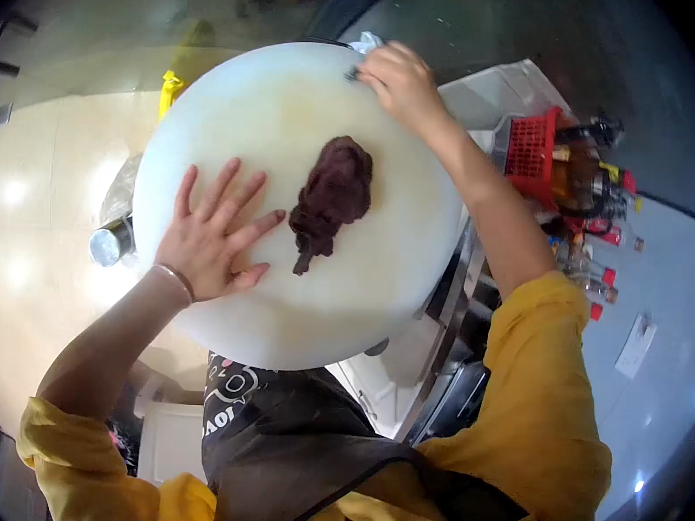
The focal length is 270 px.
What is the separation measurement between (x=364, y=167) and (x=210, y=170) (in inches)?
6.05

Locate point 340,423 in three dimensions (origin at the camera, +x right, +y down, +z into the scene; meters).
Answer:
(-0.007, 0.225, 0.327)

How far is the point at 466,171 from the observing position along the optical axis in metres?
0.244

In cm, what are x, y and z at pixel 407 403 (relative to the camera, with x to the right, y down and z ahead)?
(16.8, 38.6, 65.6)

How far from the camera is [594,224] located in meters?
0.452

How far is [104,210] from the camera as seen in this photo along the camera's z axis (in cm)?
31.3

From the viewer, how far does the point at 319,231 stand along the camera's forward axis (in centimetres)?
27.5

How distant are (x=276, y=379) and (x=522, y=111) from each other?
0.693m

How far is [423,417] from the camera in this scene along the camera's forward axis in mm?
598

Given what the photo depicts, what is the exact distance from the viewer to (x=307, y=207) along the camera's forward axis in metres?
0.248

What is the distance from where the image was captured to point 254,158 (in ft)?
0.814

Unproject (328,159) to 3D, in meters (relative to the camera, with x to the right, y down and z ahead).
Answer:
(-0.017, -0.096, 0.246)

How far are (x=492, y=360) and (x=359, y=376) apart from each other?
0.735 meters

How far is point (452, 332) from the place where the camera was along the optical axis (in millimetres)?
535

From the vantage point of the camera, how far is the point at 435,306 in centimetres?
62.0
